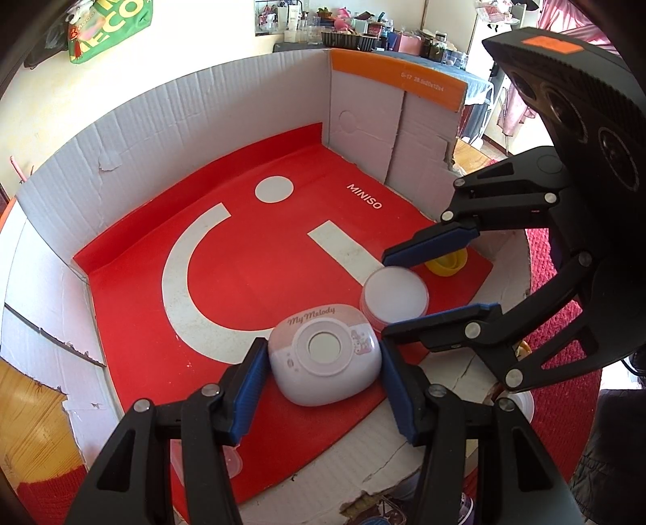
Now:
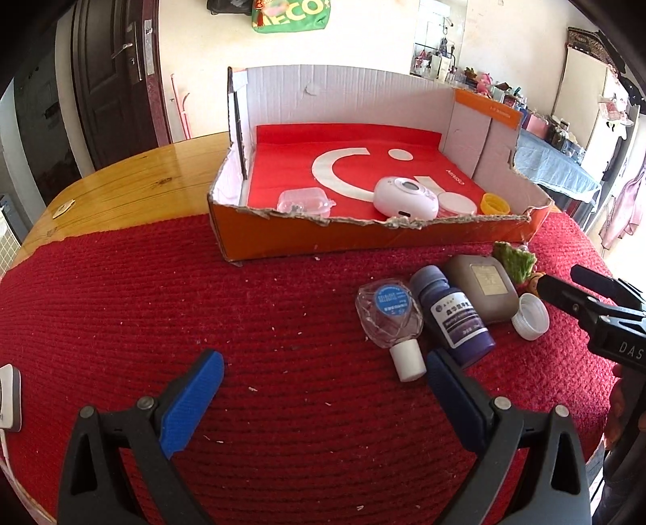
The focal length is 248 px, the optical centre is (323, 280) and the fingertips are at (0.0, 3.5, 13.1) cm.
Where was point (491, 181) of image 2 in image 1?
[419, 185]
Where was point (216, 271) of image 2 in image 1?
out of view
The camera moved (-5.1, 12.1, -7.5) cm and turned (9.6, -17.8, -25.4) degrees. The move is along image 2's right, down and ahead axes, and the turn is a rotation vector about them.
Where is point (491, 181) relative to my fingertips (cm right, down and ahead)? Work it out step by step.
In image 1: (419, 185)
Lens distortion: too large to triangulate
Estimated depth ≈ 22.7 cm
Right of the camera ≈ 20.0 cm
Down from the camera ≈ -11.7 cm
Offset = (right, down, depth) - fingertips = (20.0, -11.7, 22.7) - (0.0, 3.5, 13.1) = (20.0, -15.2, 9.6) cm
Between the fingers? no
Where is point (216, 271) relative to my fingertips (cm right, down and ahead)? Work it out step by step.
In image 1: out of view, so can't triangulate
Estimated depth ≈ 14.9 cm
Right of the camera ≈ -6.9 cm
Down from the camera ≈ -0.5 cm
Offset = (right, down, depth) - fingertips = (-6.9, -0.5, 14.9) - (0.0, 3.5, 13.1) = (-6.9, -4.0, 1.8) cm
Between the fingers? no
